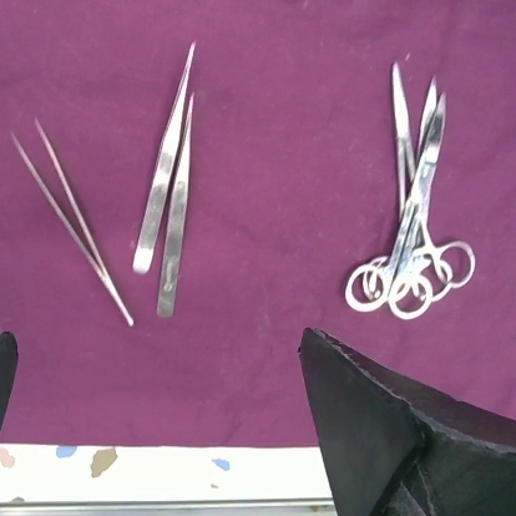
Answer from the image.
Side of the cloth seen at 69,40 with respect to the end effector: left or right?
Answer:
Left.
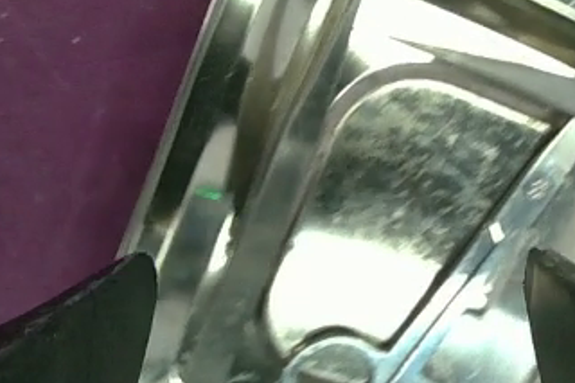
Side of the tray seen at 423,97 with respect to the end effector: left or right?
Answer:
Right.
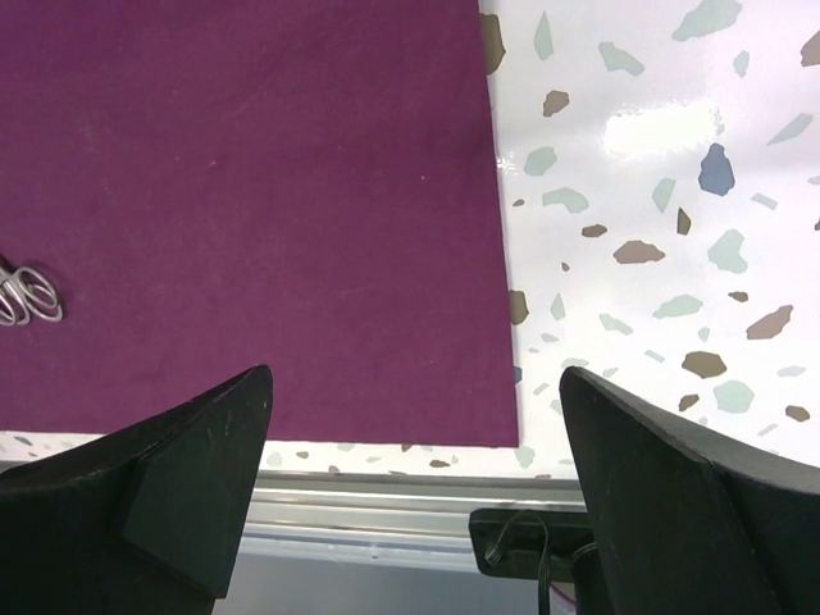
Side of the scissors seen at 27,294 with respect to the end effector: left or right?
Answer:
Left.
